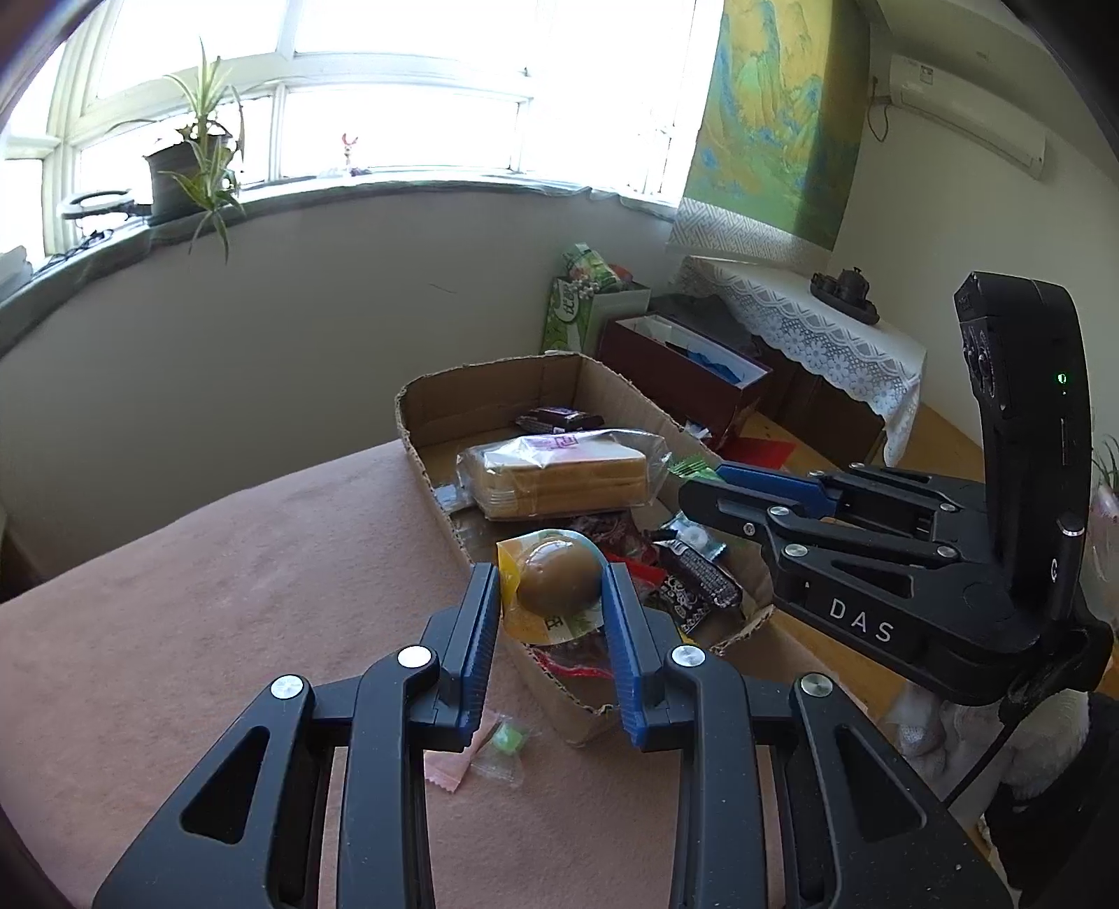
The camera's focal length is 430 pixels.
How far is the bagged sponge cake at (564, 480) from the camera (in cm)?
24.2
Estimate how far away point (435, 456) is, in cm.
33.1
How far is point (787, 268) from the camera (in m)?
1.393
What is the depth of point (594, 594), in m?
0.116
